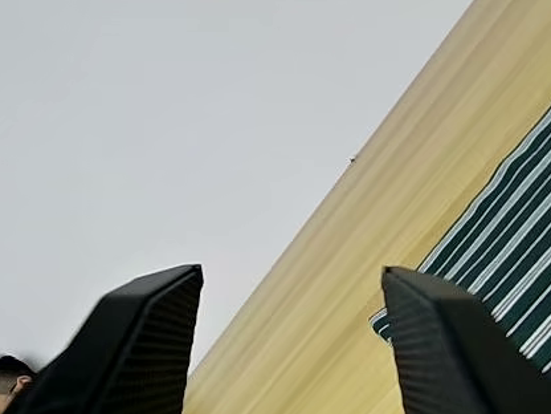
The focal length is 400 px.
<question>What's the distance to point (347, 179) from the camera position?
A: 2.8 inches
B: 13.0 inches
C: 6.1 inches
D: 27.9 inches</question>
<answer>D</answer>
<question>Tell me how far it is between point (48, 165) and point (501, 13).
A: 63.7 inches
B: 33.2 inches
C: 17.3 inches</question>
<answer>B</answer>
<question>Tell me: point (276, 63) or point (490, 24), which is nearer the camera?
A: point (490, 24)
B: point (276, 63)</question>
<answer>A</answer>
<question>What's the distance to point (501, 13) from the camera position?
A: 5.1 inches
B: 10.6 inches
C: 21.9 inches</question>
<answer>C</answer>
<question>Which one is closer up, point (513, 291) or point (415, 154)?
A: point (415, 154)
B: point (513, 291)</question>
<answer>B</answer>
<question>From point (276, 63), how far is point (415, 154)?
A: 3.3 inches
B: 6.9 inches
C: 30.5 inches
D: 14.5 inches</question>
<answer>D</answer>
